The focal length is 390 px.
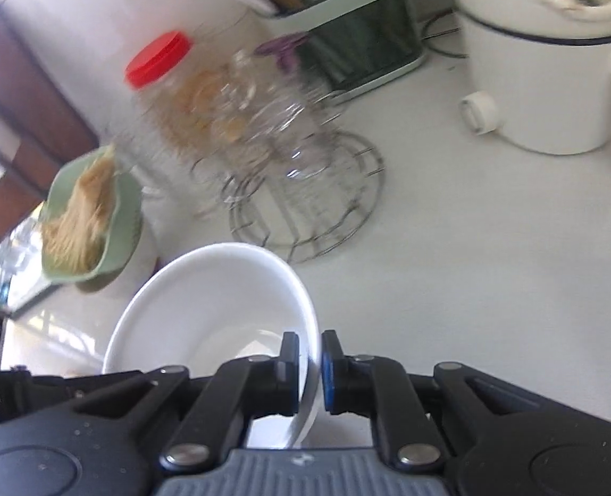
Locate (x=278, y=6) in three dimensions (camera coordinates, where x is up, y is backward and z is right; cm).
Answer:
(25.1, -35.0, -2.7)

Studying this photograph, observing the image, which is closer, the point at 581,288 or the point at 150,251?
the point at 581,288

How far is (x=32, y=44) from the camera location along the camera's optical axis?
14.74 inches

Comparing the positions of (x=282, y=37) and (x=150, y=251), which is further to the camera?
(x=150, y=251)

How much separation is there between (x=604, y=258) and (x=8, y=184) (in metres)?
0.691

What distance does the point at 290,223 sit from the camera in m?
0.388

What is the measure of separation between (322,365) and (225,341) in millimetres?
79

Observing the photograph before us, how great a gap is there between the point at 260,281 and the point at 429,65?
1.319ft

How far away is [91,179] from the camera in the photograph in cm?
31.2

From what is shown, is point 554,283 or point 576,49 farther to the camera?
point 554,283

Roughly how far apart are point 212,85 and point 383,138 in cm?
18.4

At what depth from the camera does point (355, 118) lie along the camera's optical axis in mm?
433

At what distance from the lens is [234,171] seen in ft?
1.423

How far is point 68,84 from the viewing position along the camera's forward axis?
43.8cm

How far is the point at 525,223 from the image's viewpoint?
290 millimetres

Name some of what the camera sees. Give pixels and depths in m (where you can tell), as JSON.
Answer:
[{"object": "wire glass rack", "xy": [302, 204]}, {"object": "lidded white pot", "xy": [549, 57], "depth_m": 0.218}]

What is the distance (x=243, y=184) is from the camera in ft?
1.447

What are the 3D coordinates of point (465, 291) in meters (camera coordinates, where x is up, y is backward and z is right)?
(-0.034, -0.285, 0.124)
